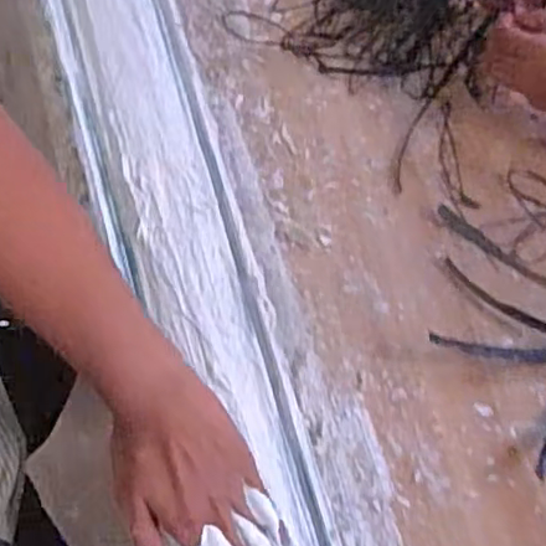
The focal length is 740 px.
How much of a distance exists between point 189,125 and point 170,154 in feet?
0.112

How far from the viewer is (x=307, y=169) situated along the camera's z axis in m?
0.689

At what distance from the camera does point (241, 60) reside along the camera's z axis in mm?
738

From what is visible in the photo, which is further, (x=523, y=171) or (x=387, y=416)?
(x=523, y=171)

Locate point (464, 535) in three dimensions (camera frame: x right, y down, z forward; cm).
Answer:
(15.3, 20.9, 56.4)

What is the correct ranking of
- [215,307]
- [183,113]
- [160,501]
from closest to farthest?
[160,501], [215,307], [183,113]

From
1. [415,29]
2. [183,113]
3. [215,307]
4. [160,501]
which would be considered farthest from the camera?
[415,29]

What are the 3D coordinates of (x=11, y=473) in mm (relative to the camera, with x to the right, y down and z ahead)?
(-195, 151, 563)

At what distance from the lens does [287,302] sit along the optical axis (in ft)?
2.130

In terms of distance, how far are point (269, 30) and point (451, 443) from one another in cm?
42.8

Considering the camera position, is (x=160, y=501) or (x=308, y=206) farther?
(x=308, y=206)

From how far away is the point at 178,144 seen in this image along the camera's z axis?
64.4cm

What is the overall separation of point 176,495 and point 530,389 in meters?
0.306

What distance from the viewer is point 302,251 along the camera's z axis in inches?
26.06

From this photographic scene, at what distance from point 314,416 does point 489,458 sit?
0.148 meters

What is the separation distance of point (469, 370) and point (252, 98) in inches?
12.71

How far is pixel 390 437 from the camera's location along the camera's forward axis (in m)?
0.598

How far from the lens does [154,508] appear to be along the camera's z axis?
0.489 meters

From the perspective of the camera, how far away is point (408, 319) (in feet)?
2.086

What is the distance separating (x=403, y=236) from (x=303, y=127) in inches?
5.47

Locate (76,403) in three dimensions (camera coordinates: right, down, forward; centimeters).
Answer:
(-34.4, 23.2, 132.3)

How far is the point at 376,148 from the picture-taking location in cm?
69.2

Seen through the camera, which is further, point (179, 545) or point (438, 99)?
point (438, 99)
